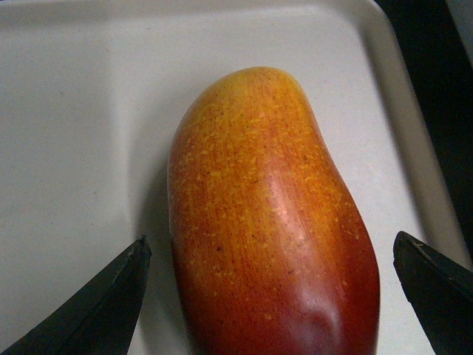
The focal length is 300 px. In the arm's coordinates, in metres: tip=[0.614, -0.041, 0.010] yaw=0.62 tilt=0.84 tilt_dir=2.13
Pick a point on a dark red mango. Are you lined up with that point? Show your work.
Dark red mango: pixel (270, 222)
Spot straight below the gripper: (268, 251)
Offset right in the picture: about -0.003 m
Offset up in the picture: about 0.005 m
Picture right, in the arm's axes = (cos(yaw), sin(yaw)) = (cos(0.62), sin(0.62)) = (0.814, 0.581)
Picture up, in the arm's axes = (-sin(yaw), cos(yaw)) = (-0.581, 0.814)
Move = offset right * picture right + offset up * picture up = -0.003 * (0.814, 0.581) + 0.005 * (-0.581, 0.814) = (-0.005, 0.002) m
Target = tip + move = (0.614, -0.041) + (-0.005, 0.002) = (0.609, -0.039) m
Distance to move = sqrt((-0.005)^2 + 0.002^2) = 0.005 m
Lined up (within 0.02 m)? 0.005 < 0.02, so yes
